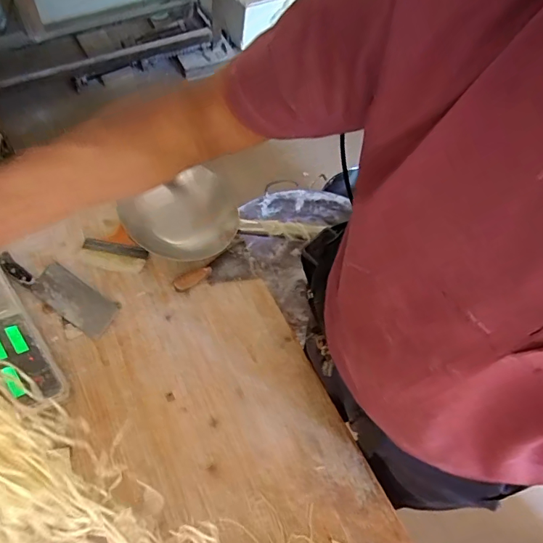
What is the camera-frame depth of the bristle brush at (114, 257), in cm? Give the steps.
Opposite edges: (79, 251), (146, 262)
Actual size parallel to the image plane ≈ 13.4 cm
Apparent size = √((146 − 79)² + (262 − 251)²) = 68 px
Focal length ≈ 430 px
Distance = focal length × actual size ÷ apparent size = 430 × 13.4 ÷ 68 = 84.7 cm
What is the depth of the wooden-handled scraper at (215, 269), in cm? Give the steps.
Opposite edges: (177, 291), (247, 249)
Actual size parallel to the image plane ≈ 16.1 cm
Apparent size = √((247 − 177)² + (291 − 249)²) = 82 px
Distance = focal length × actual size ÷ apparent size = 430 × 16.1 ÷ 82 = 84.4 cm
